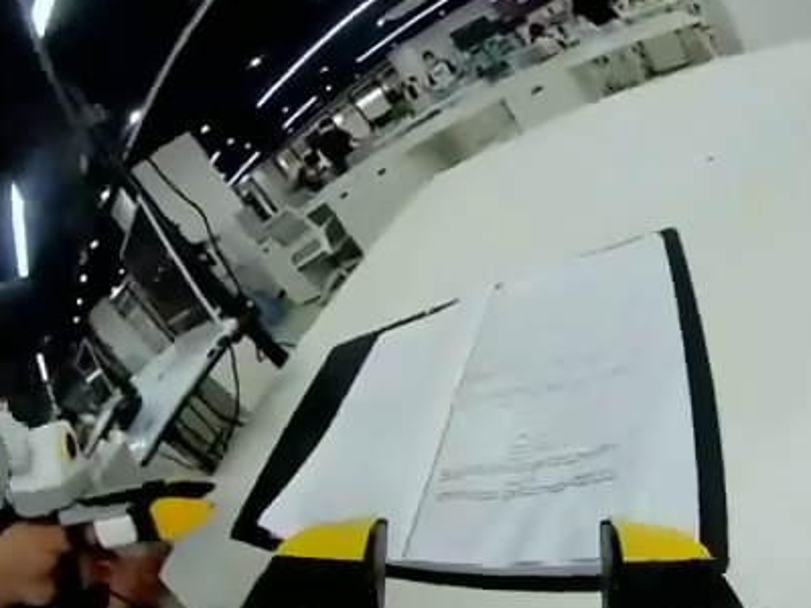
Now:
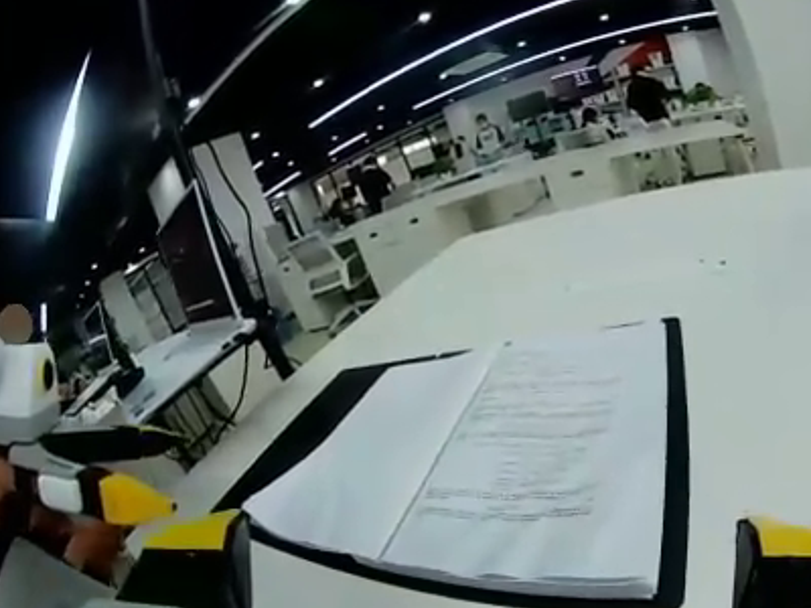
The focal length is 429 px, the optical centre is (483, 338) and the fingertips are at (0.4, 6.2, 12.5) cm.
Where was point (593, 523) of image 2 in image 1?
[621, 487]
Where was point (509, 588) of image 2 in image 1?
[546, 573]
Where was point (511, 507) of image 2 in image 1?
[532, 479]
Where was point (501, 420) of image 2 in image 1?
[505, 376]
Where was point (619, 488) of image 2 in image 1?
[643, 440]
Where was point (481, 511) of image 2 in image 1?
[501, 489]
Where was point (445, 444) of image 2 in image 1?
[450, 414]
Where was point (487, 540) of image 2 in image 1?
[513, 521]
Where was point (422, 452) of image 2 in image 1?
[428, 428]
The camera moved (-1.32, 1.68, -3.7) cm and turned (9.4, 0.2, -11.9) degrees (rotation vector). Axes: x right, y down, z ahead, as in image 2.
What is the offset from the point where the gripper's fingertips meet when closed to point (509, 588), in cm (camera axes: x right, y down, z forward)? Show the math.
Match in image 1: (546, 573)
Lens distortion: large, but it has little effect on this depth
Corrected for the turn = (546, 573) rotated by (-9.4, -0.2, 11.9) degrees = (488, 683)
Shift in y = 683 - 588 = 95 px
Pixels from centre = 683 - 338 = 345 px
Depth = (focal length * move down - pixels from centre * move ahead) / shift = (429 * 1.68 - 345 * (-3.7)) / 95 = (720.72 - (-1276.5)) / 95 = 1997.22 / 95 = 21.0 cm
Right of the camera ~ 1.5 cm
Down from the camera ~ 14.0 cm
From the fingertips = (right, down, depth) - fingertips = (1.5, 14.0, 21.0) - (0.4, 6.2, 12.5) = (1.1, 7.8, 8.5) cm
Is that point where the fingertips would close? no
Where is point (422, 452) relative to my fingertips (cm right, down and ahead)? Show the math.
Match in image 1: (428, 428)
Lens distortion: too large to triangulate
Estimated depth ~ 37.0 cm
Right of the camera ~ -5.4 cm
Down from the camera ~ 10.2 cm
From the fingertips = (right, down, depth) - fingertips = (-5.4, 10.2, 37.0) - (0.4, 6.2, 12.5) = (-5.8, 4.0, 24.5) cm
Is that point where the fingertips would close? no
